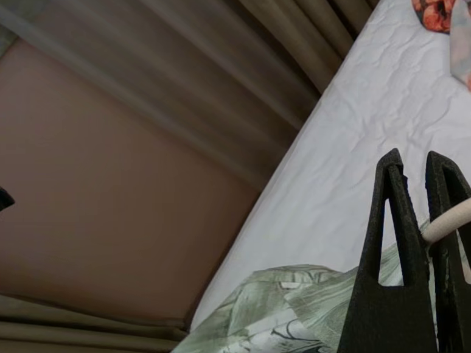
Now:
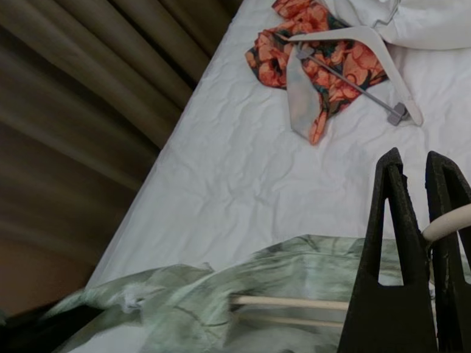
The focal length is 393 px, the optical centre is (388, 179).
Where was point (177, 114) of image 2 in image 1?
[337, 57]
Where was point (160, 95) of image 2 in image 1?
[324, 42]
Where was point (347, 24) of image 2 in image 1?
out of view
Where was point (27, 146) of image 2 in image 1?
[223, 82]
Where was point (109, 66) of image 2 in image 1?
[288, 12]
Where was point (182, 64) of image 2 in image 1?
[346, 12]
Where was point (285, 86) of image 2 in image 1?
[448, 30]
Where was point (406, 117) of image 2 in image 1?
out of view
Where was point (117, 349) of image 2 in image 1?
[278, 255]
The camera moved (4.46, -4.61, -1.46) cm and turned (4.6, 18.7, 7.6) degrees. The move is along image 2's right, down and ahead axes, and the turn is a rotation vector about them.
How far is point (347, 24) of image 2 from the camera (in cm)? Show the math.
Match in image 1: out of view, so can't triangulate
Depth by eye ≈ 94.3 cm
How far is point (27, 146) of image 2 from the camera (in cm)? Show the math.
Match in image 1: (223, 82)
Lens distortion: too large to triangulate
Depth by eye ≈ 139.2 cm
